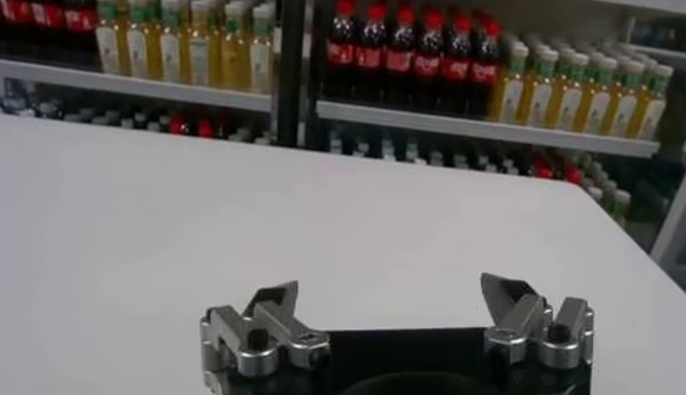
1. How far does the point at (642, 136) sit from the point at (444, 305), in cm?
about 102 centimetres
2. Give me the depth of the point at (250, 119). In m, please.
about 1.36 metres
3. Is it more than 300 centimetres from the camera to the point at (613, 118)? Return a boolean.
false
